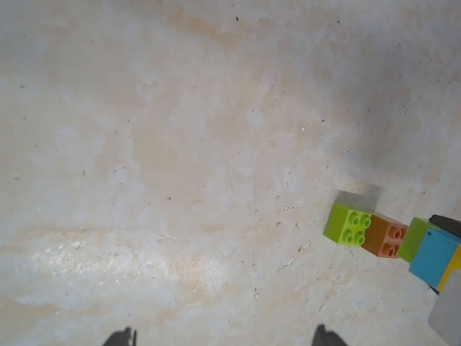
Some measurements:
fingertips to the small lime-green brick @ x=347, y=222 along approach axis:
16.3cm
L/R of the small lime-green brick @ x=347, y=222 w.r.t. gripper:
right
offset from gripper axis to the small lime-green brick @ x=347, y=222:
right: 12.0cm; down: 8.1cm
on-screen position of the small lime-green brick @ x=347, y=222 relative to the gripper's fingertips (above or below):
above
